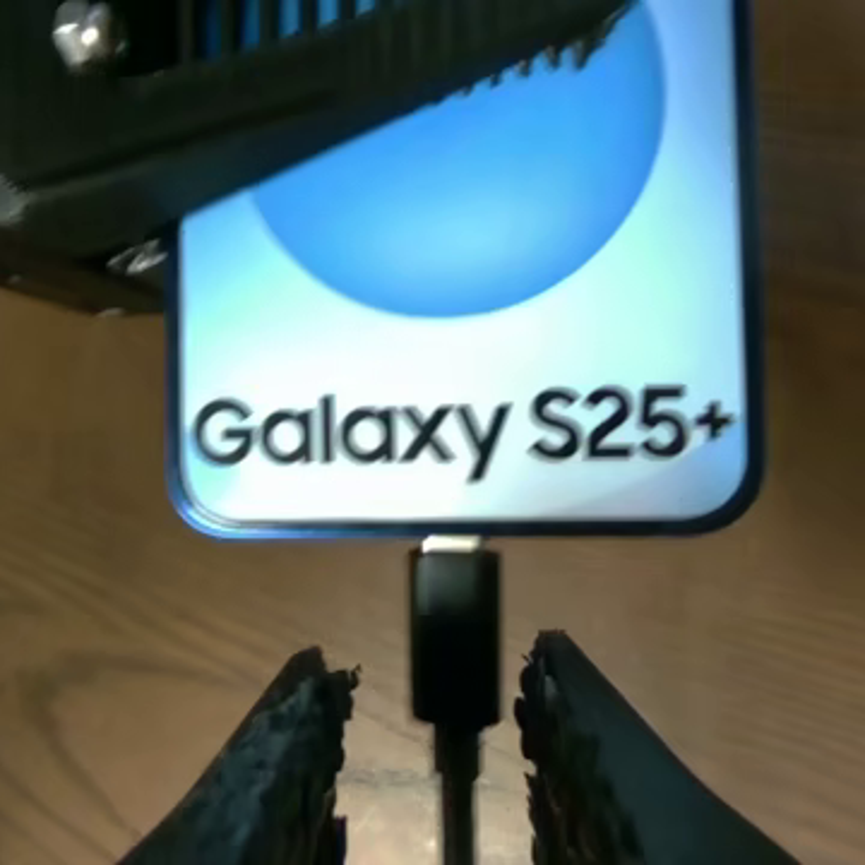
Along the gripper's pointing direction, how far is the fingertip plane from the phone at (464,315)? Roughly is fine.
2 centimetres.
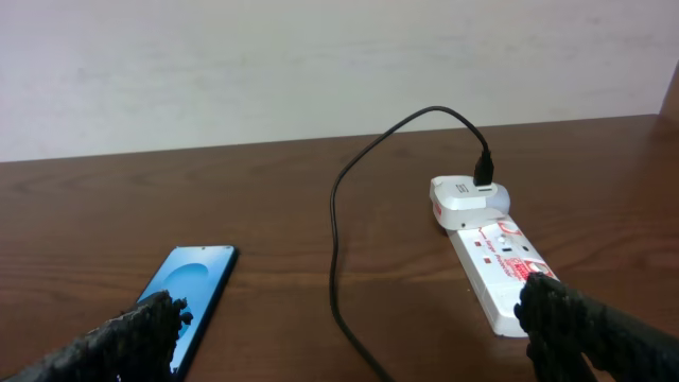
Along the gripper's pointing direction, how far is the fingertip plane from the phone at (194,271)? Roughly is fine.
20 centimetres.
